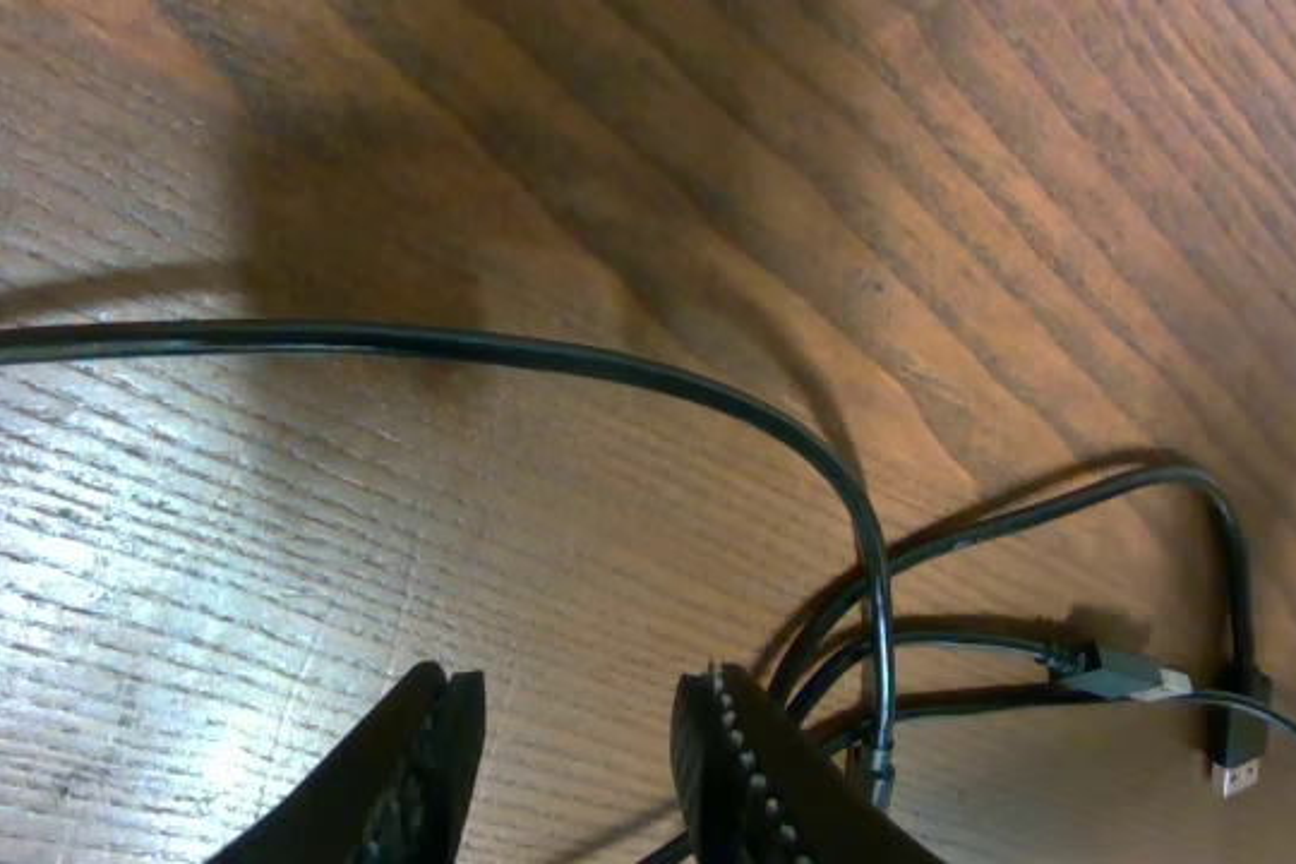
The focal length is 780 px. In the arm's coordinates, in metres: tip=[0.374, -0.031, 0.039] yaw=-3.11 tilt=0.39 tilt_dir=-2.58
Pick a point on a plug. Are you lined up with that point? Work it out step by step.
Plug: pixel (1237, 730)
Where the gripper would land: (483, 554)
Offset right in the picture ≈ 0.219 m
Offset up in the picture ≈ -0.082 m
Picture right, in the arm's axes = (cos(yaw), sin(yaw)) = (cos(-3.11), sin(-3.11)) = (-1.000, -0.032)
Picture up, in the arm's axes = (-sin(yaw), cos(yaw)) = (0.032, -1.000)
Move = offset right × picture right + offset up × picture up = 0.219 × (-1.000, -0.032) + (-0.082) × (0.032, -1.000) = (-0.222, 0.075) m
New position = tip + move = (0.374, -0.031) + (-0.222, 0.075) = (0.152, 0.044) m
Length of the move = √((-0.222)² + 0.075²) = 0.234 m
Lined up (within 0.02 m)? 0.234 ≥ 0.02, so no
